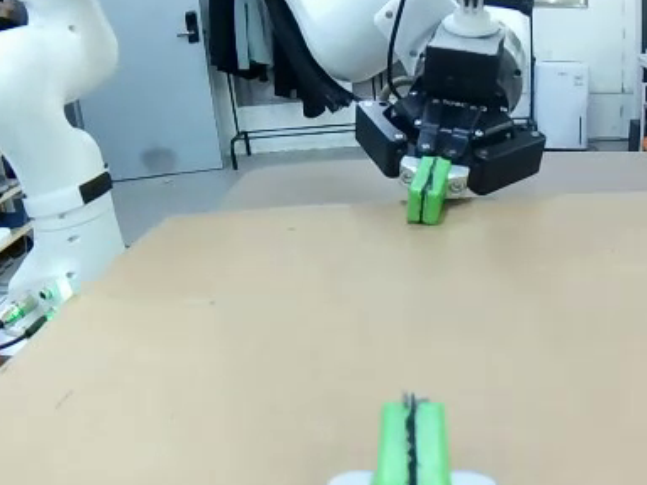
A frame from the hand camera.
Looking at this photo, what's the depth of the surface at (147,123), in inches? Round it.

132 in.

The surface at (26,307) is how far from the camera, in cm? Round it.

73 cm.

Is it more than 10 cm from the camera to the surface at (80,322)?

Yes.

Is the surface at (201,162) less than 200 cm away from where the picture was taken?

No.

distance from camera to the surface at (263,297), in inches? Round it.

10 in.

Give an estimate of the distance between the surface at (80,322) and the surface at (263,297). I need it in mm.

86 mm.

